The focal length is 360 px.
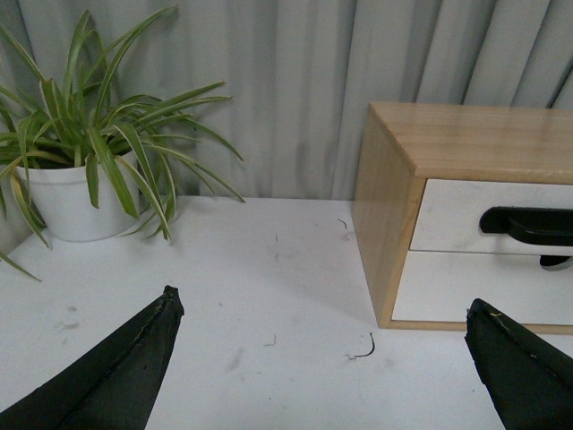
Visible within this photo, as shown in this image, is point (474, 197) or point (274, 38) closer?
point (474, 197)

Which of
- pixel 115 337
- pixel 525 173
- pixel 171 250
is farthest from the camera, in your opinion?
pixel 171 250

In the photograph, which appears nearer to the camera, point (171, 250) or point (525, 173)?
point (525, 173)

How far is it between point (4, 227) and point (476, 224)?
0.624 meters

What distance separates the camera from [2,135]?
0.457 meters

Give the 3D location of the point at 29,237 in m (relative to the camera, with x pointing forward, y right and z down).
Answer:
(0.562, -0.410, 0.028)

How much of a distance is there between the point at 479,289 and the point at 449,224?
0.331 ft

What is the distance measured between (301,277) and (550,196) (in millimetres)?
309

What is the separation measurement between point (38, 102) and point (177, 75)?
212 mm

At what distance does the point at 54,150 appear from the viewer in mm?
520

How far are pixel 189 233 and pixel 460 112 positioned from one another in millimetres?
458

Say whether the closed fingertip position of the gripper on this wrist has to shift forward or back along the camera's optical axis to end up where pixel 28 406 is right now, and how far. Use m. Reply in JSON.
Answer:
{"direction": "back", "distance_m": 0.041}

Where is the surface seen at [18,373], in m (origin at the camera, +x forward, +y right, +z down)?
(0.362, -0.275, 0.156)

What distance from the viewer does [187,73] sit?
0.587 metres

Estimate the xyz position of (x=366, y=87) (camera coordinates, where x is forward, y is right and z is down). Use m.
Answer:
(0.572, 0.128, -0.213)

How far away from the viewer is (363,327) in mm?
435

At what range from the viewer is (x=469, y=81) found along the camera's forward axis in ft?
1.901

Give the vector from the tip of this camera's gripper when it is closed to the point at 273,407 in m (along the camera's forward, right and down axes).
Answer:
(0.241, -0.022, 0.158)

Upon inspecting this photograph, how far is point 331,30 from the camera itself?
54.3 centimetres

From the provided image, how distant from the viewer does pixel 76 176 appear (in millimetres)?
483

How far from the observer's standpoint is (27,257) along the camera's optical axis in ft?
1.711

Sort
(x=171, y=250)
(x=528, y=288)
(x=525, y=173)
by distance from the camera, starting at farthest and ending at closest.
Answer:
(x=171, y=250) → (x=528, y=288) → (x=525, y=173)

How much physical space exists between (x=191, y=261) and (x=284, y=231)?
166 mm

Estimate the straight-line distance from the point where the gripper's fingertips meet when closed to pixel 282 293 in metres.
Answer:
0.389

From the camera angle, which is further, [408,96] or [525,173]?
[408,96]

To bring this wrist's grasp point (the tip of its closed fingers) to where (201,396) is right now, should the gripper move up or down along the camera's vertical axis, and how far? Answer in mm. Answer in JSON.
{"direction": "down", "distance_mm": 151}

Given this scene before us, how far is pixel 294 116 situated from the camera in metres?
0.619
